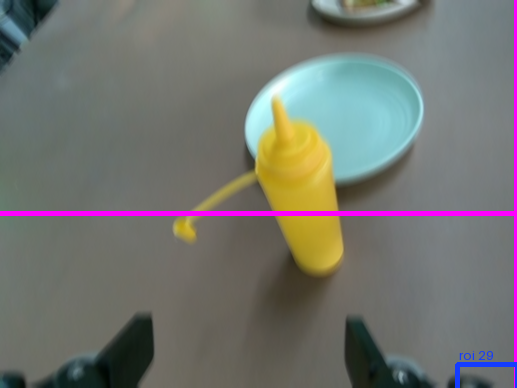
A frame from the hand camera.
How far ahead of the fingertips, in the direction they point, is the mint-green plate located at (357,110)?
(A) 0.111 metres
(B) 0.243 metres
B
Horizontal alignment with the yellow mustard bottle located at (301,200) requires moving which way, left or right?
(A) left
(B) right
B
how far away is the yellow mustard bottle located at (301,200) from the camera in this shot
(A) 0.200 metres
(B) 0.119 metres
A
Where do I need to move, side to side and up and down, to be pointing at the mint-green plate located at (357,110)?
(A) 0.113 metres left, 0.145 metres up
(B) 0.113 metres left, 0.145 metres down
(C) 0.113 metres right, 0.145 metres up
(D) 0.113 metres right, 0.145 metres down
C
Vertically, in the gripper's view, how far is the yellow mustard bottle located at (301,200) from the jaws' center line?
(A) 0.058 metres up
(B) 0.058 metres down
A
